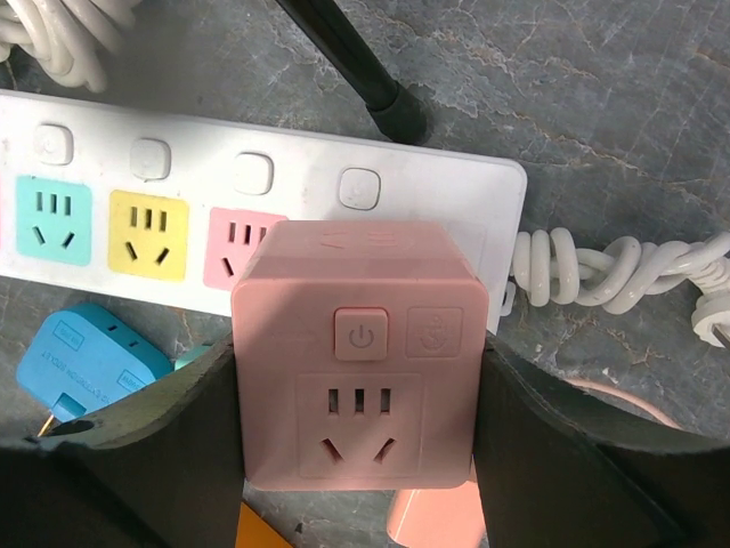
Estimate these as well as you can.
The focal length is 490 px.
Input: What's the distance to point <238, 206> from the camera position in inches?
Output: 7.6
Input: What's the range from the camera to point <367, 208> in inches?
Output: 7.4
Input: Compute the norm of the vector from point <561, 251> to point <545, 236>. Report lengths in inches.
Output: 0.4
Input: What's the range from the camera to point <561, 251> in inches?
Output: 7.3
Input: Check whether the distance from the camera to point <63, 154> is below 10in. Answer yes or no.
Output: yes
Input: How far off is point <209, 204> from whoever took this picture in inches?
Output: 7.6
